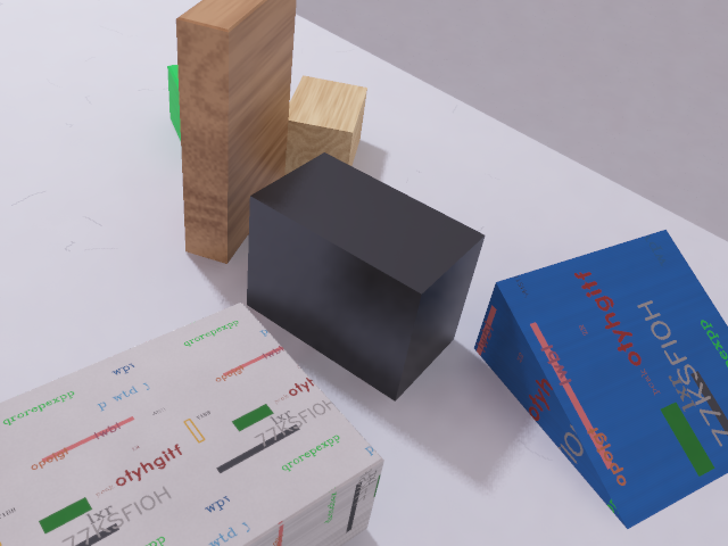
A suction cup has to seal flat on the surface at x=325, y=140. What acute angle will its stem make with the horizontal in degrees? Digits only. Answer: 0
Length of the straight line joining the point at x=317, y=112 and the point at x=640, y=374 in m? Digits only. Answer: 0.22
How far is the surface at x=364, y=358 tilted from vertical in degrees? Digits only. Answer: 0
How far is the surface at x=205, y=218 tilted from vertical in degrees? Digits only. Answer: 0
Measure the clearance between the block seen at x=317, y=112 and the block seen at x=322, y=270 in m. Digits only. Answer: 0.07
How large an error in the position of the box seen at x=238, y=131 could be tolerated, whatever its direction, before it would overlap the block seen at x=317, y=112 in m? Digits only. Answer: 0.01
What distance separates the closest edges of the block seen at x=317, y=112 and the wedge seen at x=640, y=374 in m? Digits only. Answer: 0.14
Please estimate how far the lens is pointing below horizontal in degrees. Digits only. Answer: 41
